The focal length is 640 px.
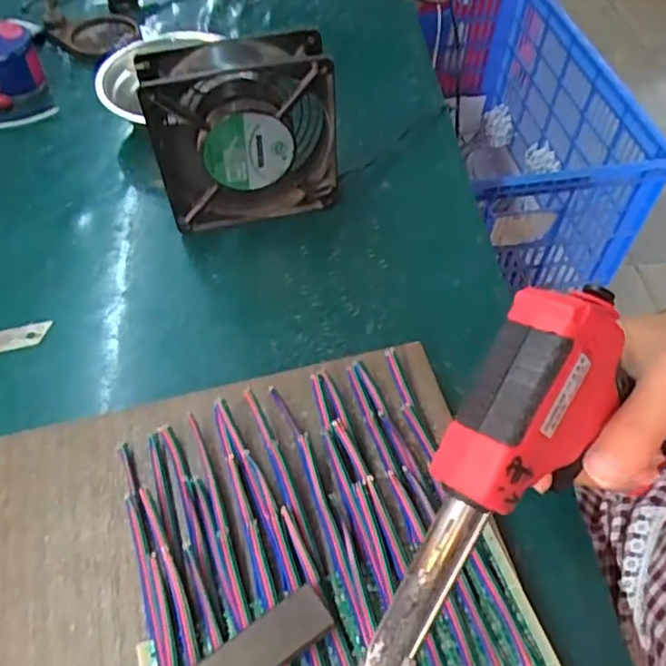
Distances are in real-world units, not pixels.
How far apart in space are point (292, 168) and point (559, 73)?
3.318 feet

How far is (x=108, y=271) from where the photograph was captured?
44.9 centimetres

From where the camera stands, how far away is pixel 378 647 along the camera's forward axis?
0.229 metres

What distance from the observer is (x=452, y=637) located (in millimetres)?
274

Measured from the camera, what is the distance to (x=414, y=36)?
2.081 feet

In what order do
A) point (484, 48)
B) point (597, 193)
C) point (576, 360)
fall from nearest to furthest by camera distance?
point (576, 360), point (597, 193), point (484, 48)

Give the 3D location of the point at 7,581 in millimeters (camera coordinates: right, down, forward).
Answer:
(-148, 113, 292)

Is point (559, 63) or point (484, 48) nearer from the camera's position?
point (559, 63)

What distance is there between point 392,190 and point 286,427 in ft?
0.757

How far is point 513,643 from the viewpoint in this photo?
27.2 cm

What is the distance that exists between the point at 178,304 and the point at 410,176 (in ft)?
0.675

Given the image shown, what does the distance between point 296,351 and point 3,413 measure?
177mm

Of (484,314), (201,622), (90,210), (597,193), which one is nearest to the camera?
(201,622)

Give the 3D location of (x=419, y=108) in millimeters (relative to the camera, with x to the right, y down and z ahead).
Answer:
(73, -189, 540)

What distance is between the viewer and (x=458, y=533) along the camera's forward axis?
0.230 m

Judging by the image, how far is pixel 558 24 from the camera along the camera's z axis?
48.68 inches

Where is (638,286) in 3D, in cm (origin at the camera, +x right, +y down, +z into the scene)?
(68.1, -10.4, 142.9)

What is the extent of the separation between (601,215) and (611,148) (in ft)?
0.459

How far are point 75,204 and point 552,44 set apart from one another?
1.109 metres

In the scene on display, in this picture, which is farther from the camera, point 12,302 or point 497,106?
point 497,106

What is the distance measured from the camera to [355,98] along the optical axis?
1.806 feet

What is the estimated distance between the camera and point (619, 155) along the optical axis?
1.080 meters
